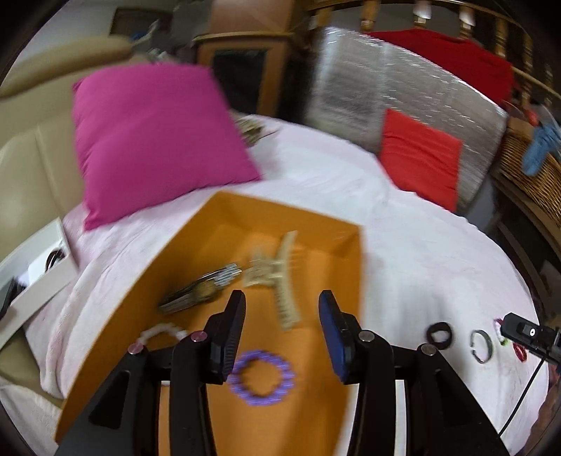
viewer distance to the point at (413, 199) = 58.0cm
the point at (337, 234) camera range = 27.5cm
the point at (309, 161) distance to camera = 54.8cm
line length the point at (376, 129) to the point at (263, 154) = 64.0cm
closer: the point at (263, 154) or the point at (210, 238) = the point at (210, 238)
